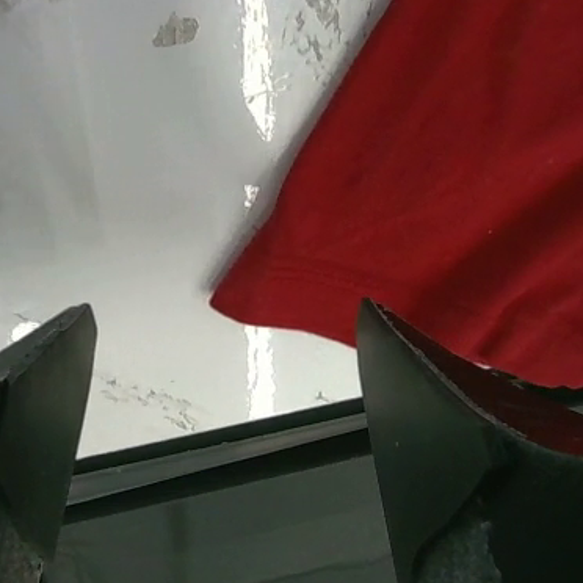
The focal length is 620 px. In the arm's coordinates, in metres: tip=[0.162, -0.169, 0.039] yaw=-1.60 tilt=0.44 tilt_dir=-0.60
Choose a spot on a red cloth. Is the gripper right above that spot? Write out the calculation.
Red cloth: pixel (506, 174)
Where the gripper would land: (193, 252)
Offset right in the image ≈ 0.098 m
Offset up in the image ≈ 0.016 m
Image right, in the arm's axes = (cos(yaw), sin(yaw)) = (cos(-1.60), sin(-1.60)) = (-0.029, -1.000)
Image up, in the arm's axes = (-sin(yaw), cos(yaw)) = (1.000, -0.029)
Move = offset right × image right + offset up × image up = 0.098 × (-0.029, -1.000) + 0.016 × (1.000, -0.029) = (0.013, -0.098) m
Goal = tip + move = (0.162, -0.169) + (0.013, -0.098) = (0.175, -0.267) m
Length of the move = √(0.013² + (-0.098)²) = 0.099 m
Lined up (within 0.02 m)? 0.099 ≥ 0.02, so no
